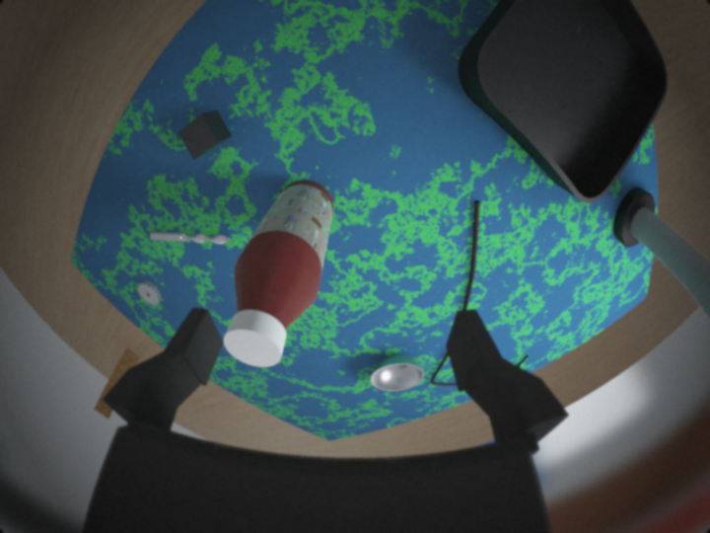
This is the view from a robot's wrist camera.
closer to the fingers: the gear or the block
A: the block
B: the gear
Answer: A: the block
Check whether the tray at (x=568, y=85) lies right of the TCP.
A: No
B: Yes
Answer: B: Yes
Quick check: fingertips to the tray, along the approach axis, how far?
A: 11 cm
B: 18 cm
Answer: B: 18 cm
